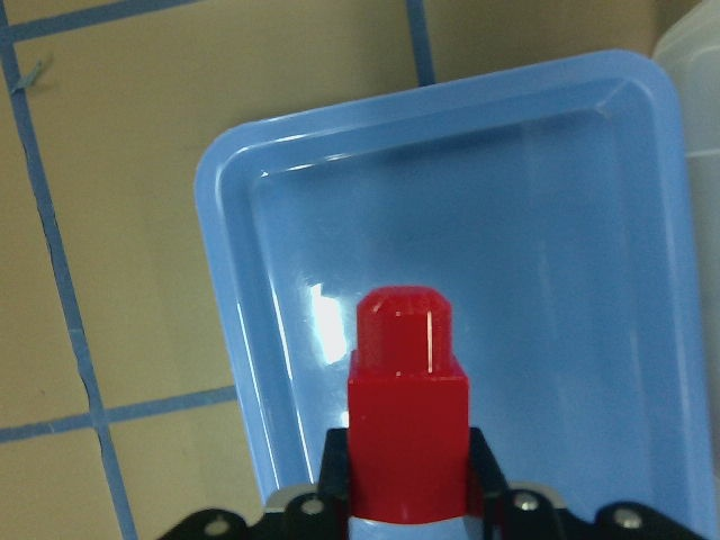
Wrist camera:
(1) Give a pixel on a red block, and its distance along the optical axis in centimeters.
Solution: [405, 406], 13.5 cm
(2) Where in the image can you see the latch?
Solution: latch not visible
